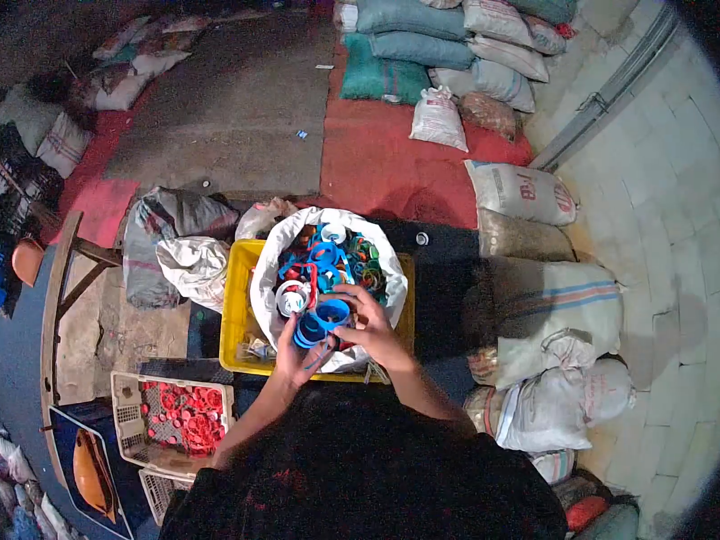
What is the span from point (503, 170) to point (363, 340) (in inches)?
63.57

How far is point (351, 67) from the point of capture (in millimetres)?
1728

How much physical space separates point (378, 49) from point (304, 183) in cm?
121.5

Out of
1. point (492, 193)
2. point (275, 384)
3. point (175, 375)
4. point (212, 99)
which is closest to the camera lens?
point (275, 384)

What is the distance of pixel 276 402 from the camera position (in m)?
0.43

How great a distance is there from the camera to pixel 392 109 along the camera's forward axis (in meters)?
1.87

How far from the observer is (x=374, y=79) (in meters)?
1.73

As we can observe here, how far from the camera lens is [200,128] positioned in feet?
5.36

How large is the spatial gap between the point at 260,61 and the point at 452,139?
1.86 meters

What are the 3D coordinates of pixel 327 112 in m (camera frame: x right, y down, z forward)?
(-0.224, -1.175, 1.802)

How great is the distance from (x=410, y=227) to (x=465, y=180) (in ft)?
1.84

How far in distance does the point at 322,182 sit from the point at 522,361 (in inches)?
57.98

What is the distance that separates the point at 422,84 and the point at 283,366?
7.502 ft

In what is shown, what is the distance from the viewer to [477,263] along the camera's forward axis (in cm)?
142.2

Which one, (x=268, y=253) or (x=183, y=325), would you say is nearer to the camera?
(x=268, y=253)

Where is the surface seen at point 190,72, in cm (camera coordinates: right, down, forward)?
(-149.8, -182.6, 166.5)

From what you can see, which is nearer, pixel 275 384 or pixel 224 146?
pixel 275 384

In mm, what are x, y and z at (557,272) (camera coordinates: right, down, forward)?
(890, 11, 1005)

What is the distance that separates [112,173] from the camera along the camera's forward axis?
59.82 inches

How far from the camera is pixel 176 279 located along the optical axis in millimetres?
975

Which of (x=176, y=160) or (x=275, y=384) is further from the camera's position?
(x=176, y=160)

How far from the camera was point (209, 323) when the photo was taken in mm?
1294

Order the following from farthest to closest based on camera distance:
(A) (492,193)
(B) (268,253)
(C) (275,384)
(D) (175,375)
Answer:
(A) (492,193)
(D) (175,375)
(B) (268,253)
(C) (275,384)
